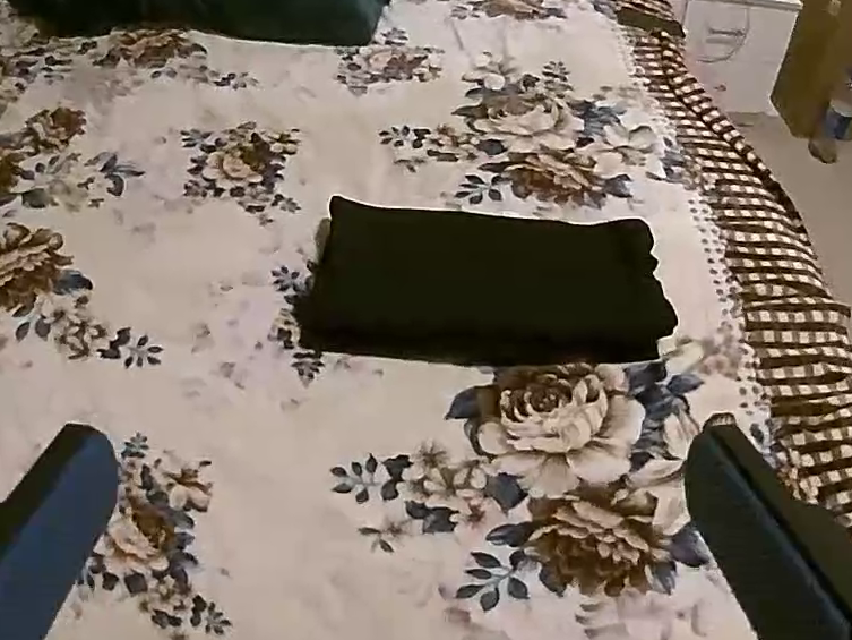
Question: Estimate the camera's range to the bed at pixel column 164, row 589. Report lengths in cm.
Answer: Approximately 59.4 centimetres

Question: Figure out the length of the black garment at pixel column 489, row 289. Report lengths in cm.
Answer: Approximately 43.4 centimetres

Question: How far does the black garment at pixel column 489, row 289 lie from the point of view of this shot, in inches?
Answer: Approximately 32.2 inches

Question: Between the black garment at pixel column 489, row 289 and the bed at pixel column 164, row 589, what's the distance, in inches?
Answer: Approximately 19.6 inches

